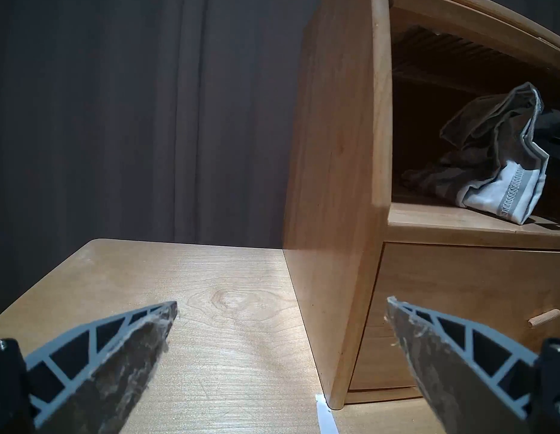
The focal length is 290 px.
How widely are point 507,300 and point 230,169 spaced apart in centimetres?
88.8

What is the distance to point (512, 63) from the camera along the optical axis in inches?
9.68

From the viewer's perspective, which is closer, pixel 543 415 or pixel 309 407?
pixel 543 415

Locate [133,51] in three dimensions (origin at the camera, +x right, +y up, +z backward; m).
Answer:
(-0.475, 0.537, -0.889)

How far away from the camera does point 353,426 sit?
0.722 ft

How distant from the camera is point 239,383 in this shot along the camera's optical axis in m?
0.257

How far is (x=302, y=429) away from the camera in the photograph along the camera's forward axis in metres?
0.216

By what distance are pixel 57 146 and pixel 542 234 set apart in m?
1.255

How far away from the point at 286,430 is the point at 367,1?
338 mm

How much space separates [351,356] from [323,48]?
32.5cm

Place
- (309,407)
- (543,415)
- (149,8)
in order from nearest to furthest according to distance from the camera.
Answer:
(543,415)
(309,407)
(149,8)

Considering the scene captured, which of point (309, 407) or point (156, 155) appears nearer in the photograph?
point (309, 407)

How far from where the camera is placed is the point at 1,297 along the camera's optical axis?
3.483 feet

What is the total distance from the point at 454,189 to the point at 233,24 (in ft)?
2.999

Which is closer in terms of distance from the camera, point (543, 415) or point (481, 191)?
point (543, 415)

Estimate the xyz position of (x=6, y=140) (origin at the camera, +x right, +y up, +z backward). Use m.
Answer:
(-1.002, 0.285, -0.912)

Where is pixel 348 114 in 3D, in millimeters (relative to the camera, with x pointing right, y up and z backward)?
(56, 84, -235)

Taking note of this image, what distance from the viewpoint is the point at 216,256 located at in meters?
0.505

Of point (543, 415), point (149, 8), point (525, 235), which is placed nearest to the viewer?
point (543, 415)

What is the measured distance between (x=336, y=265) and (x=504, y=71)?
28.1 centimetres

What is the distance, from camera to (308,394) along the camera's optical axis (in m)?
0.250

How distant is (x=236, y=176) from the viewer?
100.6 centimetres

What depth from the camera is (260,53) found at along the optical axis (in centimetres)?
92.8
